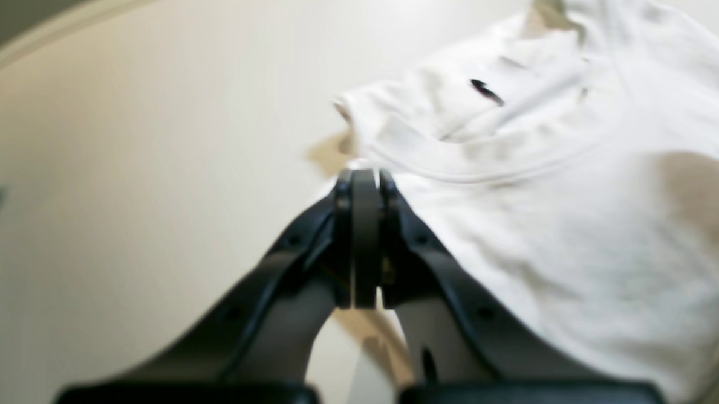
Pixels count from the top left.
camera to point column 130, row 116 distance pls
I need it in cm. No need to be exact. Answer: 33 cm, roughly.
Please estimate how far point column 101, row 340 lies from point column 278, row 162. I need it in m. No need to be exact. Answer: I get 0.18 m.
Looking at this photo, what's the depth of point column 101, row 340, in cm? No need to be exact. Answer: I'd estimate 23 cm.
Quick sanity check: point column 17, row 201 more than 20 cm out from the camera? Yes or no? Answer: yes
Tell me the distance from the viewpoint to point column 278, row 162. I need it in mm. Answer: It's roughly 261 mm from the lens.
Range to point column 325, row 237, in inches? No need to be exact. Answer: It's roughly 4 in from the lens.
